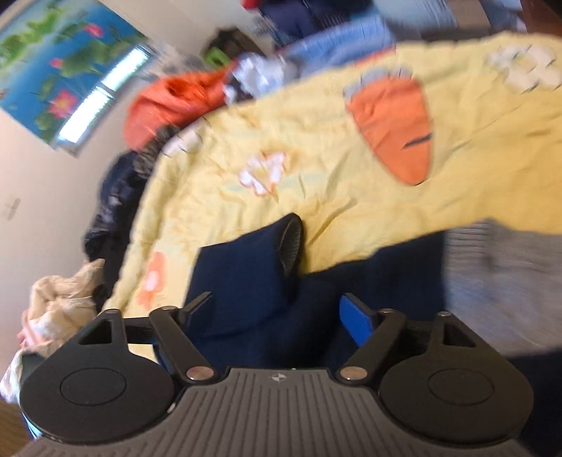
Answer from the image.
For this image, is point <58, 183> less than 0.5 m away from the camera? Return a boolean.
false

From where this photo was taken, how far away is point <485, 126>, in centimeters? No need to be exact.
15 cm

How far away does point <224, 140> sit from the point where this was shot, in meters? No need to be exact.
0.41 m

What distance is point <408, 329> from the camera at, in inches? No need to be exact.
3 in

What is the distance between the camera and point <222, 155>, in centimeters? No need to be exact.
39 cm

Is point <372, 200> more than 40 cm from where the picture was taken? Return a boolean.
false

